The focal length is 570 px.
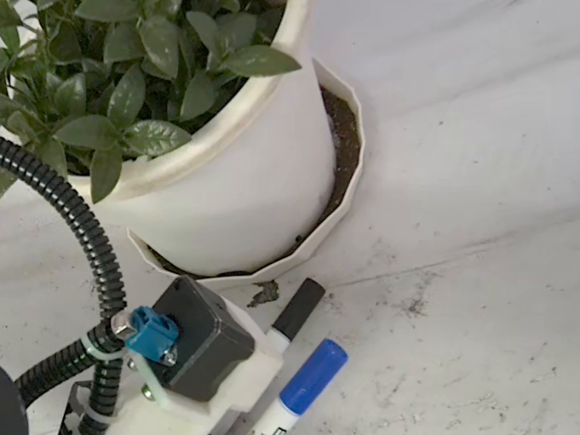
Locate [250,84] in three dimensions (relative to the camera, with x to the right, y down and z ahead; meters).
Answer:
(-0.018, -0.049, 0.241)

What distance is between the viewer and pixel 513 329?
31.7 centimetres

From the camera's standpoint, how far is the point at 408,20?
1.391 ft

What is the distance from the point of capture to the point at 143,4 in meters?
0.215

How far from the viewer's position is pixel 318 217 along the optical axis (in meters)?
0.363

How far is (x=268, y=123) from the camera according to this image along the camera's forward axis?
272mm

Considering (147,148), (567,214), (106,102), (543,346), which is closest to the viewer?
(147,148)

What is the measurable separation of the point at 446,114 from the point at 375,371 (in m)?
0.151

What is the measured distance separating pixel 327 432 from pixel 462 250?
115mm

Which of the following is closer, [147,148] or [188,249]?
[147,148]

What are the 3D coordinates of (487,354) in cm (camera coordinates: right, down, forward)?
(9.1, 6.5, 31.4)

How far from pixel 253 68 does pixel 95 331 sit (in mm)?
113

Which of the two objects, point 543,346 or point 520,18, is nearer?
point 543,346

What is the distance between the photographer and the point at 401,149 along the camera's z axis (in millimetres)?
381

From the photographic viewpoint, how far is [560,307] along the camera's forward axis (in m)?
0.316

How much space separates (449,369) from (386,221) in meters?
0.087

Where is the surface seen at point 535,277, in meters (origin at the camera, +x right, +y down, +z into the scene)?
(0.114, 0.030, 0.326)

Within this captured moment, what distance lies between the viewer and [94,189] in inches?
8.67

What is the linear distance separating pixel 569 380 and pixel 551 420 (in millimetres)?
19

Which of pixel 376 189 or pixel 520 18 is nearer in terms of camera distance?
pixel 376 189

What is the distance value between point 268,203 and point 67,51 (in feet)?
0.413

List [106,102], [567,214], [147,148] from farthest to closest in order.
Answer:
[567,214] → [106,102] → [147,148]

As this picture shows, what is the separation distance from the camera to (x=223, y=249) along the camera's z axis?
13.01 inches
